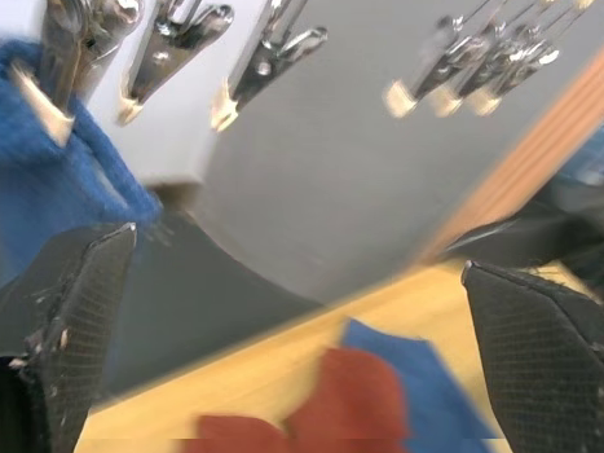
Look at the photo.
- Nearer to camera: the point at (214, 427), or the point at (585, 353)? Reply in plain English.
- Of the point at (214, 427) and the point at (585, 353), the one in front from the camera's view is the point at (585, 353).
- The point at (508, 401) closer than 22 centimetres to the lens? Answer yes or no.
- Yes
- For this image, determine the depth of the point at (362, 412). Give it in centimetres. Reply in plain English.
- The distance between the camera and the point at (362, 412) comes out to 35.5 centimetres.
